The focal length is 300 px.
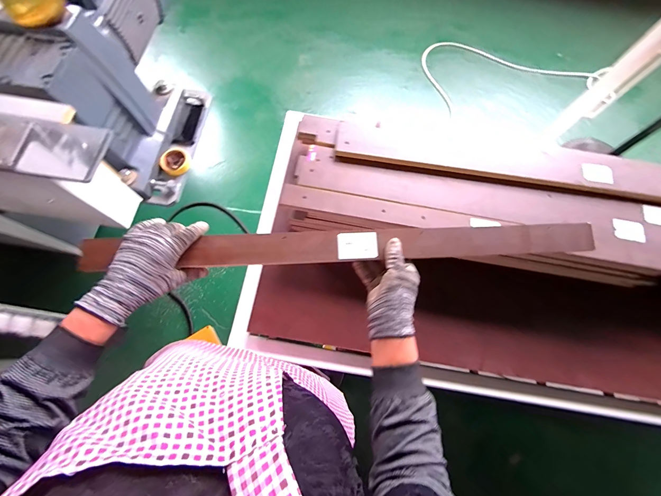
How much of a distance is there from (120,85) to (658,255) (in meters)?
1.419

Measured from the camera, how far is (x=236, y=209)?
1.641m

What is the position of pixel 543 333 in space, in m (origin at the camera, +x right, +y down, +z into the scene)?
(0.567, 0.227, 0.787)

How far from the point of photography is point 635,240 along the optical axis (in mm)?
657

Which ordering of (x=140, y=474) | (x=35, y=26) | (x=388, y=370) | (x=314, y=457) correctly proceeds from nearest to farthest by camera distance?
1. (x=140, y=474)
2. (x=314, y=457)
3. (x=388, y=370)
4. (x=35, y=26)

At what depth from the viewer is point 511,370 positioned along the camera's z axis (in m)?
0.728

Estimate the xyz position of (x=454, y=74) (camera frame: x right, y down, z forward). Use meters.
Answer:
(0.898, -1.258, 2.140)

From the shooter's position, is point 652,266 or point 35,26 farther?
point 35,26

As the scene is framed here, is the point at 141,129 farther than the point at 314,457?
Yes

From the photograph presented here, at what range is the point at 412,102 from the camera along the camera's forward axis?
204.2cm

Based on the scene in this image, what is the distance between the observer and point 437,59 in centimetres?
218.3

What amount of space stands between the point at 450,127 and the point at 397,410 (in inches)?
79.39

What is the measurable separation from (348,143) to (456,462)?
1386 millimetres

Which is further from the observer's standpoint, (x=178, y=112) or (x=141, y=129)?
(x=178, y=112)

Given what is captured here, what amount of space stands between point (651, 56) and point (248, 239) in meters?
1.266

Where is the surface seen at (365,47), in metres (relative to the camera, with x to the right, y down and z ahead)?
(0.256, -1.485, 2.187)

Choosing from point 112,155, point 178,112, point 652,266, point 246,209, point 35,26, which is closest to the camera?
point 652,266

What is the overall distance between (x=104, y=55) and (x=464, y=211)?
102.3 cm

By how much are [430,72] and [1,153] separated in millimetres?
2347

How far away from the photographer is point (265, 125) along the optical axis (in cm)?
184.8

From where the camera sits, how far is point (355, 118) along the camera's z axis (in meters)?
0.780

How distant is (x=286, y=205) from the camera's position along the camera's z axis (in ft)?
2.093

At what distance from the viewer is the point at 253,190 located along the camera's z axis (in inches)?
66.68
